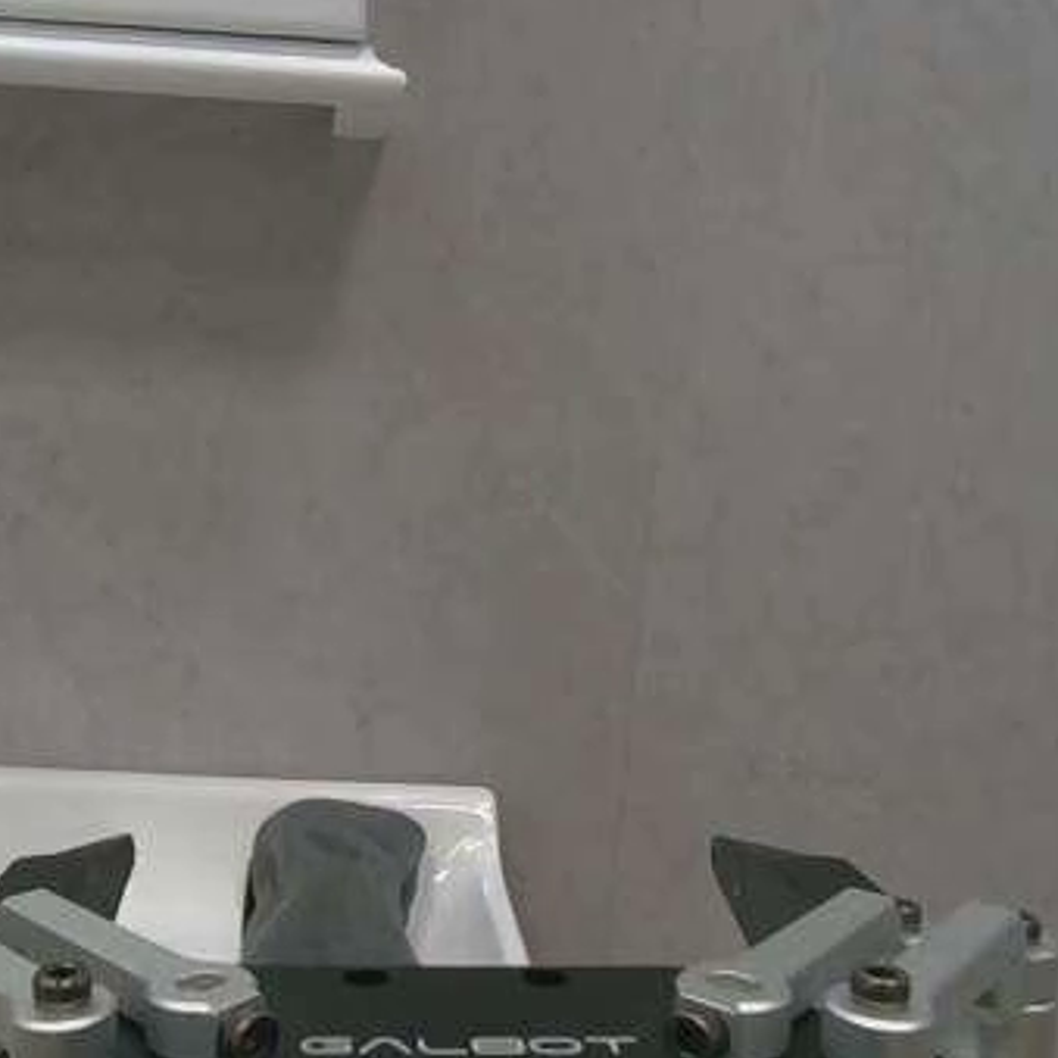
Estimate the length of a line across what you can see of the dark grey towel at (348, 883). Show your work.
Real size ≈ 8.6 cm
Edges: (249, 880), (415, 886)
Size in pixels = √((415 − 249)² + (886 − 880)²) = 166 px
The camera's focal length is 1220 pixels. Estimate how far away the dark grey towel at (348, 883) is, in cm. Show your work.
Depth = focal length × real size / size in pixels = 1220 × 8.6 / 166 = 63.2 cm
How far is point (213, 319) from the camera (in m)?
0.667
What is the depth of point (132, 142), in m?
0.647
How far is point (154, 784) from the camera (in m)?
0.706
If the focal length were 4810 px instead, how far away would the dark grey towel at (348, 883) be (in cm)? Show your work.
Depth = focal length × real size / size in pixels = 4810 × 8.6 / 166 = 249.2 cm
